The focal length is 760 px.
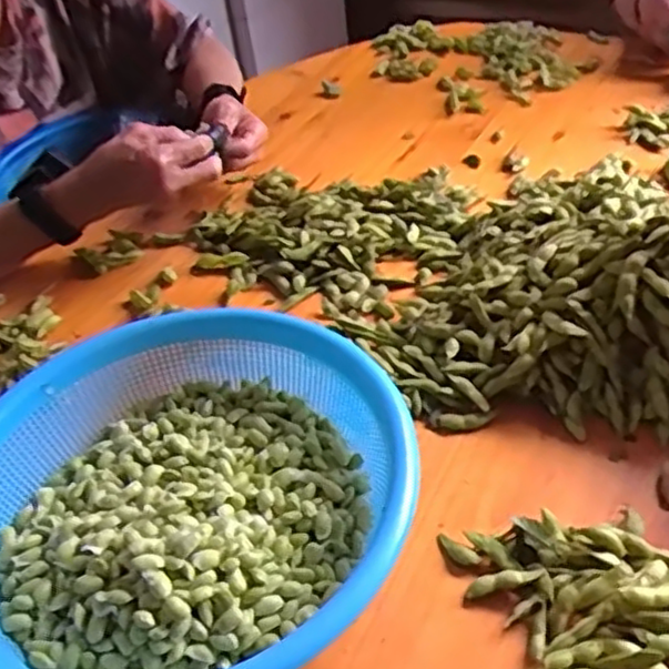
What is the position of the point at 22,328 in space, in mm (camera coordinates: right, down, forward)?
(-279, -5, 686)

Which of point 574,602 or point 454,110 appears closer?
point 574,602

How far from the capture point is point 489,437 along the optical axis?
0.557m

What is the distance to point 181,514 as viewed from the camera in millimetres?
447

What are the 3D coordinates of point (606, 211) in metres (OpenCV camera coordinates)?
(0.224, -0.101, 0.634)

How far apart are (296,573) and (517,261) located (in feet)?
1.109

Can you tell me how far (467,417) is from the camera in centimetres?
56.7

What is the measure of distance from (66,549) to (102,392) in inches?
5.08

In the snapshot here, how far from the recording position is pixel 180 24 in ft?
3.385

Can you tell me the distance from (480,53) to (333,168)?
36.9 cm

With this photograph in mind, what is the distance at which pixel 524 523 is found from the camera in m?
0.474

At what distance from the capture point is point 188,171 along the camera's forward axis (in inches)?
29.02

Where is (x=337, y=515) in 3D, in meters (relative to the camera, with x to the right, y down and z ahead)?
(0.002, 0.111, 0.462)

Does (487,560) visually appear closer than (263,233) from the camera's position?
Yes

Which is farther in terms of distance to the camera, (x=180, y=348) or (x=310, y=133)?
(x=310, y=133)

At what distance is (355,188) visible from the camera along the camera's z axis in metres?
0.806

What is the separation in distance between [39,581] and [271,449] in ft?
0.526

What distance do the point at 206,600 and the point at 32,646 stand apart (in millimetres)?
107

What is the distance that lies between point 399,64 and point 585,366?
2.149ft

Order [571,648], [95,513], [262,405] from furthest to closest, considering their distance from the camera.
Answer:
[262,405]
[95,513]
[571,648]

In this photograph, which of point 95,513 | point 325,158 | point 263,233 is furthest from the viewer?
point 325,158

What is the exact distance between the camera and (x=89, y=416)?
53.9 centimetres

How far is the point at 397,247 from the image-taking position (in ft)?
2.406
